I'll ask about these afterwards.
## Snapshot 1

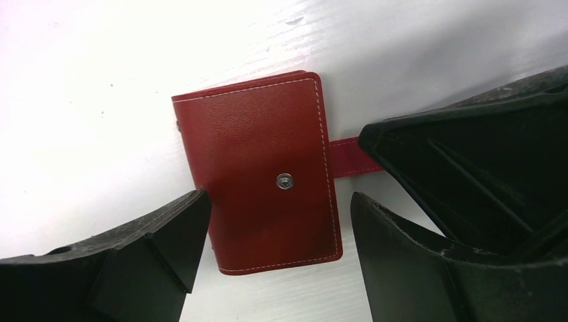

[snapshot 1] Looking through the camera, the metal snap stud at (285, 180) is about 0.152 m away.
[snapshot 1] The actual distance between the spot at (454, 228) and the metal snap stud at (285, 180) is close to 0.078 m.
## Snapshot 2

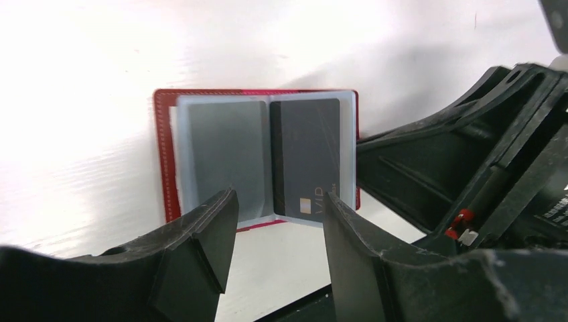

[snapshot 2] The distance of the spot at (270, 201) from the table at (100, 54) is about 0.143 m.
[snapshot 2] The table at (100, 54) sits 0.168 m from the camera.
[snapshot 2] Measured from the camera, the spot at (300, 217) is 0.200 m away.
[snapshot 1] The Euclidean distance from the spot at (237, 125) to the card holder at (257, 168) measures 0.024 m.
